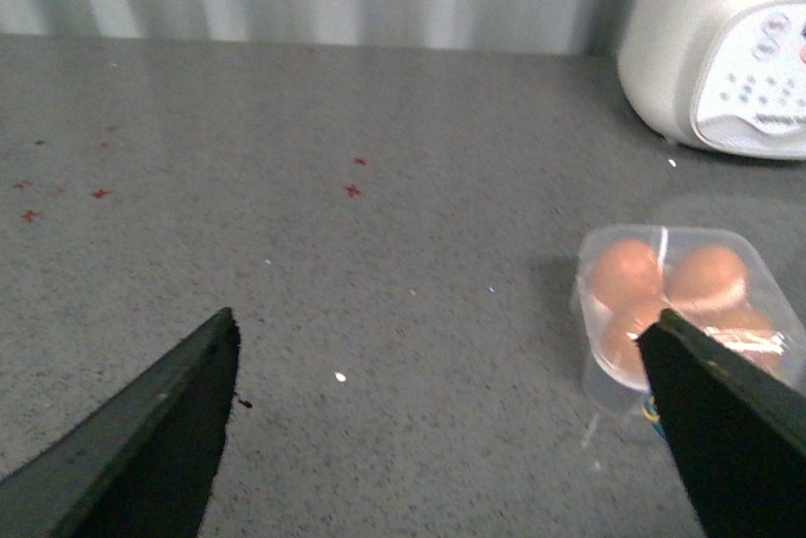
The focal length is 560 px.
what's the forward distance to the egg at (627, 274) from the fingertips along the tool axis It's 172 mm.
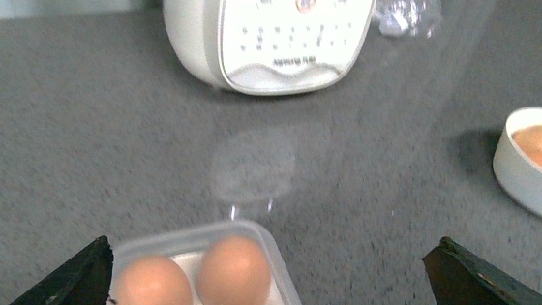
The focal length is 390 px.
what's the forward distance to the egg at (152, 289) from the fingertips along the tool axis It's 57 mm.
